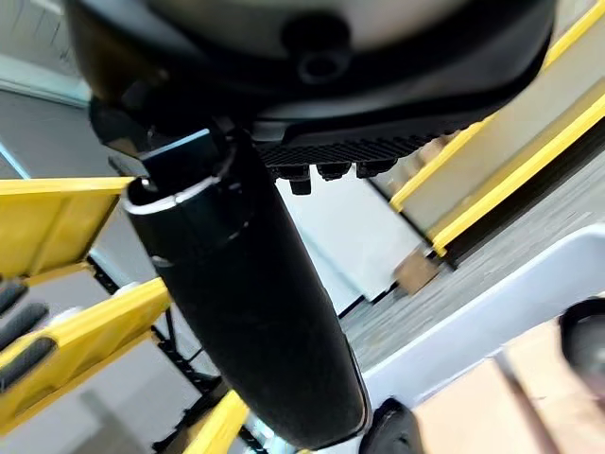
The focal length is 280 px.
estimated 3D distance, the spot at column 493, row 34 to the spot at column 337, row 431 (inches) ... 4.0
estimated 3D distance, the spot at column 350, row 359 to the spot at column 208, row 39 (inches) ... 3.3
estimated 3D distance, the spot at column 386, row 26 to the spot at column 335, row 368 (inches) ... 3.0
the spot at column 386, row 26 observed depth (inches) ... 1.8
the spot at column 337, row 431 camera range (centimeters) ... 8.5
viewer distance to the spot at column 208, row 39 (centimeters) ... 4.5
